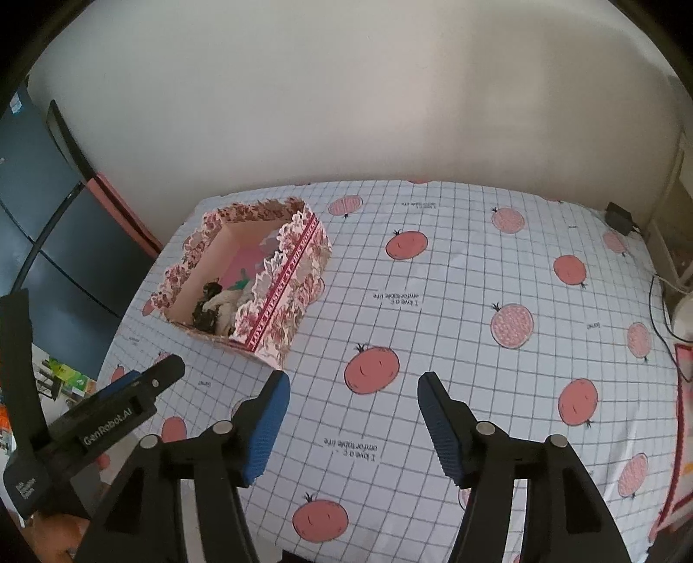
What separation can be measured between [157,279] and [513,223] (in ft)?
2.895

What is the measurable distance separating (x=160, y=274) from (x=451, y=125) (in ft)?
2.704

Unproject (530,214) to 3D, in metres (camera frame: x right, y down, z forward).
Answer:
(0.329, -0.156, 0.378)

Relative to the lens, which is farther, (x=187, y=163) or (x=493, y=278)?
(x=187, y=163)

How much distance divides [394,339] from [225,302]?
0.270 meters

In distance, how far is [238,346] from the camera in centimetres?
32.2

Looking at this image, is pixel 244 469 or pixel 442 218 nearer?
pixel 244 469

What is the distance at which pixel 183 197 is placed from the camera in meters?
0.841

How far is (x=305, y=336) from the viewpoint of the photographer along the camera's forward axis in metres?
0.397

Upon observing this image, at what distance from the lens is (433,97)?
0.362 meters

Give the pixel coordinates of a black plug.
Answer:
(619,214)

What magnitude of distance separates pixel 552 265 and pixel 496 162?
0.835ft

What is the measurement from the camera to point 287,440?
0.315 m

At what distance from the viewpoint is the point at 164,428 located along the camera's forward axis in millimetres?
372

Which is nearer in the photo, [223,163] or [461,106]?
[461,106]

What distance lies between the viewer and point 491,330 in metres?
0.307

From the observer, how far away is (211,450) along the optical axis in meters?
0.064

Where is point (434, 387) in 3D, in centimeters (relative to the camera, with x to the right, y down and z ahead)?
(3.5, 3.5, 10.0)
